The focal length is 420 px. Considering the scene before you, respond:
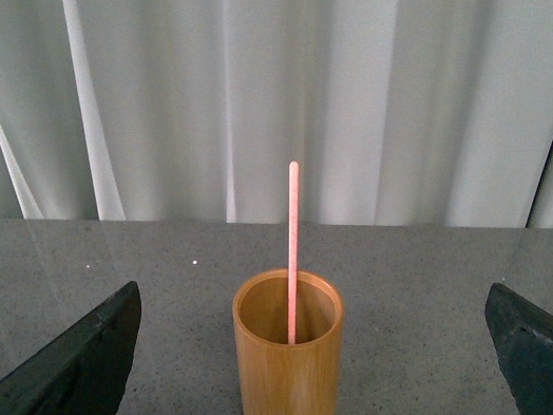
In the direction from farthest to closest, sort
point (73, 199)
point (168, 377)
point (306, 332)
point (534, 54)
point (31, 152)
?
point (73, 199)
point (31, 152)
point (534, 54)
point (168, 377)
point (306, 332)

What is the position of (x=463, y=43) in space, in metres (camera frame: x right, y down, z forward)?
(0.234, -0.205, 0.521)

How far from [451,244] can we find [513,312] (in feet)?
1.81

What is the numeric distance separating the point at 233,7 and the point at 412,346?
42.6cm

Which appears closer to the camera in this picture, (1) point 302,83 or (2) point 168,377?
(2) point 168,377

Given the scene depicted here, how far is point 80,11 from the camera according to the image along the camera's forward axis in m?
0.48

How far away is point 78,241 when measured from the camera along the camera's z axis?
2.000ft

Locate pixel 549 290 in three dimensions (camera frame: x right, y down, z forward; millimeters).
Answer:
(338, 103, 522)

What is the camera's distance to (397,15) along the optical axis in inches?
18.75

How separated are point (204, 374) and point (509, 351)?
0.37 meters

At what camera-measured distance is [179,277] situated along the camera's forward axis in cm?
54.3

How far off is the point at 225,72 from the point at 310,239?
26.0 centimetres

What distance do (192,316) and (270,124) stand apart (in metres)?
0.27

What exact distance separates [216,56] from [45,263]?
0.36m

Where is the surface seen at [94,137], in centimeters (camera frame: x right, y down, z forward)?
(-25.1, -9.6, 57.2)

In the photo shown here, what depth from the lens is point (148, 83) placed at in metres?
0.55

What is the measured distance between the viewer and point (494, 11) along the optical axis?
1.618 ft

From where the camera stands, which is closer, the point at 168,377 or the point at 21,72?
the point at 168,377

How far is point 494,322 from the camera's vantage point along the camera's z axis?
0.10 metres

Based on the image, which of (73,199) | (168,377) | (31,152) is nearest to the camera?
(168,377)

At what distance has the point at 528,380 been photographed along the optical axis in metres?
0.09

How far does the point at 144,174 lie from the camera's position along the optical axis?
62.0 centimetres
